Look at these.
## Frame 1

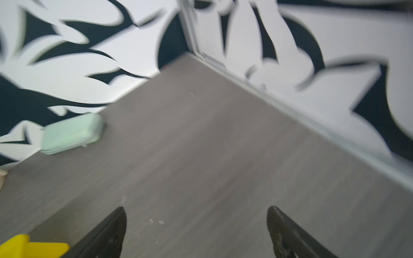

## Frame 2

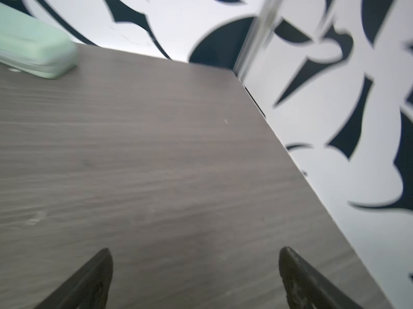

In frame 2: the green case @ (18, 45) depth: 196 mm.
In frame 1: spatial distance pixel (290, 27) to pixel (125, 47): 423 mm.
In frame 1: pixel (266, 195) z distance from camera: 206 mm.
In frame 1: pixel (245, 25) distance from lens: 319 mm.
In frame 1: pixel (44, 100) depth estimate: 399 mm.
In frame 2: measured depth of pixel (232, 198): 208 mm.
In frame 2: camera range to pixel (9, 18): 209 mm.
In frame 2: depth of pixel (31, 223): 130 mm.
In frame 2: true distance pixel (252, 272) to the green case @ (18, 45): 348 mm.
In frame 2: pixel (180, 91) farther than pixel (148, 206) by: 151 mm.
